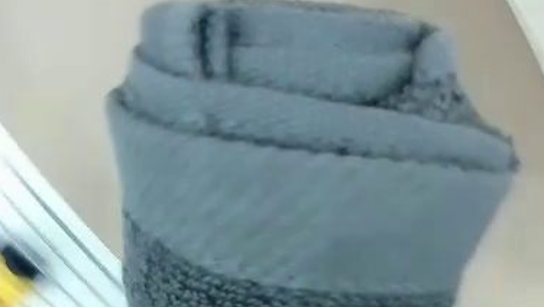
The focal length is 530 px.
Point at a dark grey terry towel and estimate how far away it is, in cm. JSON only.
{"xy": [316, 174], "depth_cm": 7.2}
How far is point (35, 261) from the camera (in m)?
0.534
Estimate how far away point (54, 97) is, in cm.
31.5
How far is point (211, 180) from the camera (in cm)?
7.5
